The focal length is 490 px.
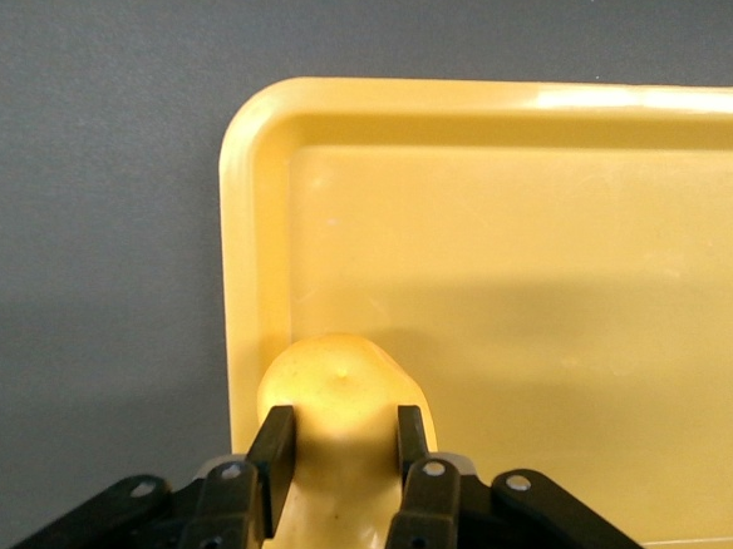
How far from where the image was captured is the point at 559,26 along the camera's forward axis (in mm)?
226

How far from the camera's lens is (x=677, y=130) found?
21.9 cm

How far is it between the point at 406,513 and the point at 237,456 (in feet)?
0.192

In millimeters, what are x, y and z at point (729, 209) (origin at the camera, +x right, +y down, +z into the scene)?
(185, -33, 241)

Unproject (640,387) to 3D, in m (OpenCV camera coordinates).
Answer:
(0.144, 0.060, 0.251)

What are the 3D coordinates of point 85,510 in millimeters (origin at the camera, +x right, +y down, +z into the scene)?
(-59, 50, 104)

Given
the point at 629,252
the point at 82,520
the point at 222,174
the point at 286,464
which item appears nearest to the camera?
the point at 82,520

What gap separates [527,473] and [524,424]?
5.85 inches

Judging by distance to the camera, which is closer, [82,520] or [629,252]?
[82,520]

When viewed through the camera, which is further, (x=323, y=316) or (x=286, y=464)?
(x=323, y=316)

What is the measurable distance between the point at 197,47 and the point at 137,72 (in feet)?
0.096

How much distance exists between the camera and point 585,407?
9.87 inches

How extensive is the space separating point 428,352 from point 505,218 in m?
0.076

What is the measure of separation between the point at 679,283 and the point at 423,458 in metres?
0.195

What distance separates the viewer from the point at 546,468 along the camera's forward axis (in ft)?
0.833

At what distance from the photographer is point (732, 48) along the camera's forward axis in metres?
0.232

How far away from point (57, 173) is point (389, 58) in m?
0.161

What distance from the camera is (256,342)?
0.690ft

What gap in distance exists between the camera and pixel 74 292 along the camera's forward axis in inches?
9.01

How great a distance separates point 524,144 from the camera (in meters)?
0.230

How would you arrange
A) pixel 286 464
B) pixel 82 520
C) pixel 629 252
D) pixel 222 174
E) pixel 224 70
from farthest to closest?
pixel 629 252, pixel 224 70, pixel 222 174, pixel 286 464, pixel 82 520

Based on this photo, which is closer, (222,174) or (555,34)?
(222,174)

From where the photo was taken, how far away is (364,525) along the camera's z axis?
0.490 ft
